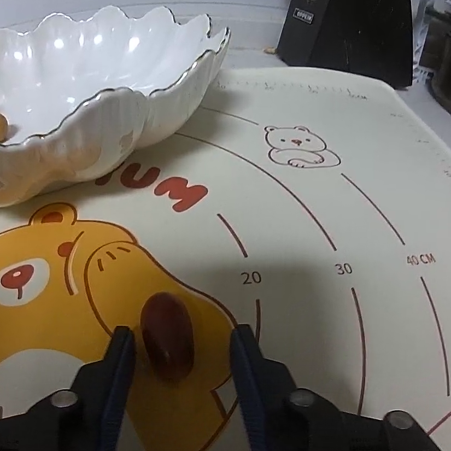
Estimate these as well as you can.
**Question:** After the dark red oval date and the knife block near (354, 24) trade places, the dark red oval date ends up on which side of where it started in the image, right or left?
**Answer:** right

**Question:** Towing the knife block near (354, 24) and the dark red oval date away from the lens together, is the dark red oval date the trailing one?
**Answer:** yes

**Question:** On a slide of this picture viewed from its reverse side, which way from the dark red oval date is the knife block near (354, 24), right or left?
**Answer:** left

